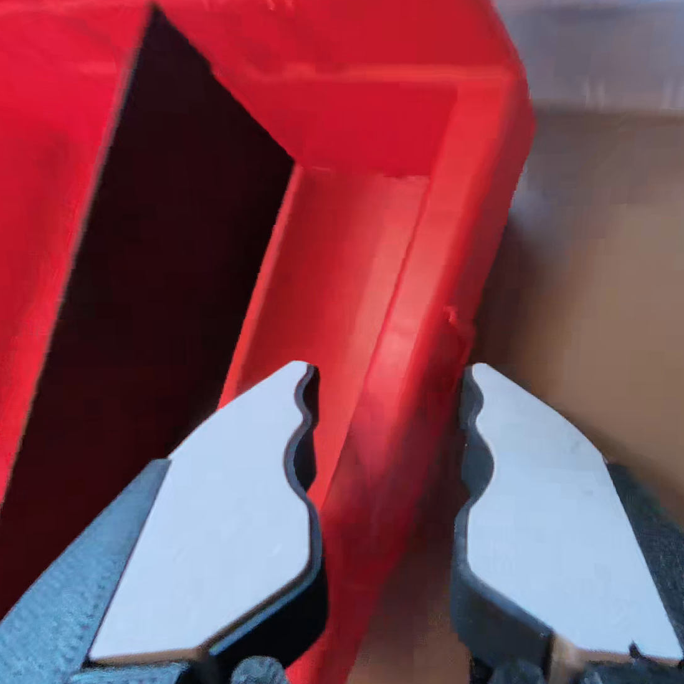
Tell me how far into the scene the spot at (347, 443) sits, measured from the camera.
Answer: 131 millimeters
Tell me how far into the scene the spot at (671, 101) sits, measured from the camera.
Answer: 153 millimeters
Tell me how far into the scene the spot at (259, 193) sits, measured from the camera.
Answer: 208 millimeters
